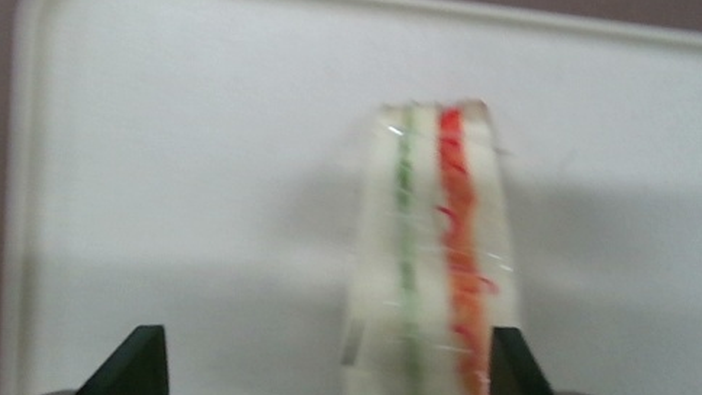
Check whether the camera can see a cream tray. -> Yes
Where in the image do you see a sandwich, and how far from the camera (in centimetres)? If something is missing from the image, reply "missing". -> (432, 295), 21.8 cm
